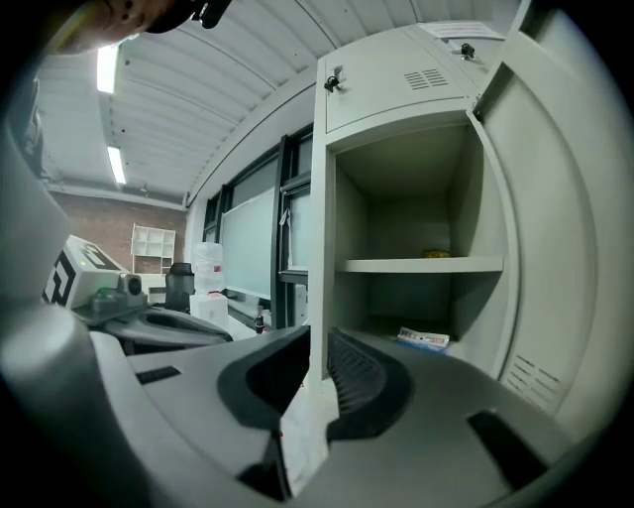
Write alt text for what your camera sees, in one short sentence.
A gripper in front of an open pale metal locker with a few small items inside, in a room with a white ceiling.
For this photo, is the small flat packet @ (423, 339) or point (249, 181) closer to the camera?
The small flat packet @ (423, 339) is the nearer one.
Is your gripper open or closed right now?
Slightly open
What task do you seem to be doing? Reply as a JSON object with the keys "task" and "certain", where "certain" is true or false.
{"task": "reaching towards a metal locker, perhaps to pick up or put away an item", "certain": false}
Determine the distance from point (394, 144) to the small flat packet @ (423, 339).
approx 17.1 inches
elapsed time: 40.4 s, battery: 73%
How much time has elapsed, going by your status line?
40.4 s
